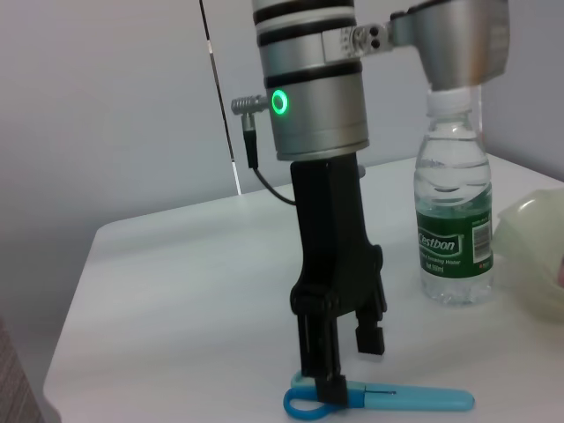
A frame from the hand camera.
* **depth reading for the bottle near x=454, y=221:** 42 cm.
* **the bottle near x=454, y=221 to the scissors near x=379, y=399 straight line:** 15 cm.
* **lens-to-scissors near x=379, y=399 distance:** 35 cm.
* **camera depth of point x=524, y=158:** 77 cm.
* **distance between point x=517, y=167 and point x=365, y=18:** 31 cm.
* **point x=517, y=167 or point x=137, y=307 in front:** Point x=137, y=307.
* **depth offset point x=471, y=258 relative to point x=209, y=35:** -34 cm.
